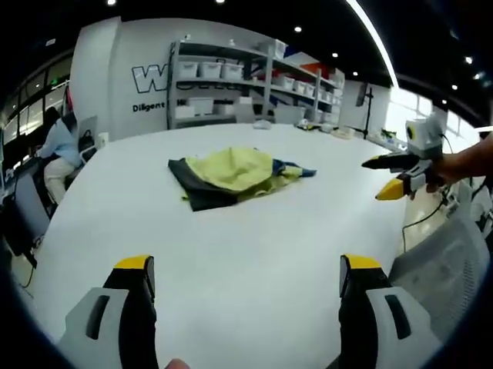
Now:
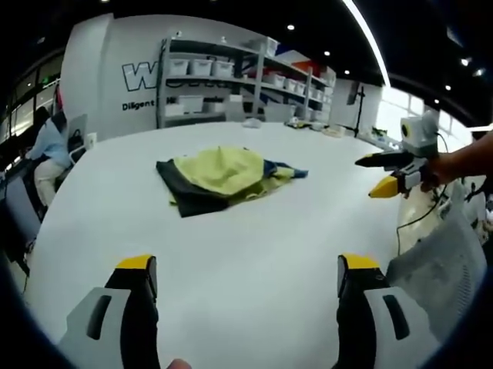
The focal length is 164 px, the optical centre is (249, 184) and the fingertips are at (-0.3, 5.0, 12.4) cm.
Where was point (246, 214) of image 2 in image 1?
[255, 210]
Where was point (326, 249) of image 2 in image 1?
[332, 247]
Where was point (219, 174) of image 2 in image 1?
[229, 172]
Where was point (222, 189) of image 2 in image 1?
[233, 186]
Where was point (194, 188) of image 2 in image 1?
[205, 185]
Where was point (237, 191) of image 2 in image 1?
[247, 187]
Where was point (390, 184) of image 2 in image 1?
[396, 186]
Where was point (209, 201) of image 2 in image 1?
[219, 196]
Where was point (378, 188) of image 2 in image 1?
[385, 191]
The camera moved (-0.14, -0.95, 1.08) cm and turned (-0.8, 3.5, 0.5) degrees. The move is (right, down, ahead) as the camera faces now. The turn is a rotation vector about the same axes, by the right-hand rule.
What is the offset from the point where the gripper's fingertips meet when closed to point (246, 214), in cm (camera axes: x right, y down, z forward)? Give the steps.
In image 1: (255, 210)
Lens distortion: small
With the camera's turn undone = (255, 210) rotated by (0.8, -3.5, -0.5) degrees = (245, 208)
Disparity in y = 208 − 214 = -6 px, too small to triangulate
Depth by eye ≈ 28.6 cm
Right of the camera ≈ -0.7 cm
Down from the camera ≈ 5.3 cm
From the fingertips = (right, down, depth) − fingertips = (-0.7, 5.3, 28.6) − (-0.3, 5.0, 12.4) = (-0.4, 0.3, 16.2) cm
Between the fingers? no
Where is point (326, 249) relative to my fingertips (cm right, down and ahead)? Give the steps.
In image 1: (332, 247)
Lens distortion: too large to triangulate
Depth by eye ≈ 22.2 cm
Right of the camera ≈ 11.9 cm
Down from the camera ≈ 10.3 cm
From the fingertips = (right, down, depth) − fingertips = (11.9, 10.3, 22.2) − (-0.3, 5.0, 12.4) = (12.2, 5.3, 9.8) cm
Between the fingers? no
